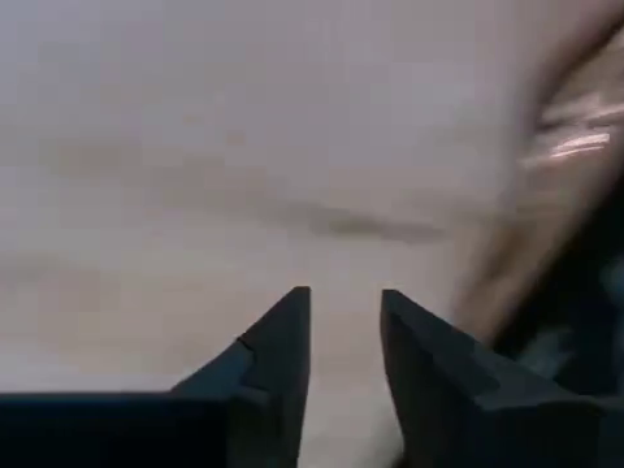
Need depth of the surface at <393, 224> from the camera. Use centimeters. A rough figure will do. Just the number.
16
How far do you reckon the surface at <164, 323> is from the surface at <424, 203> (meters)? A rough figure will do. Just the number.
0.11
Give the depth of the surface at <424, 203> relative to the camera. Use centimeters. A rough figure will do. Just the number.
15
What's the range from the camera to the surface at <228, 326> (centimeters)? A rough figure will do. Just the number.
17
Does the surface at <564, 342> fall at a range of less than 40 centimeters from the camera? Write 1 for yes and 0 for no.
1
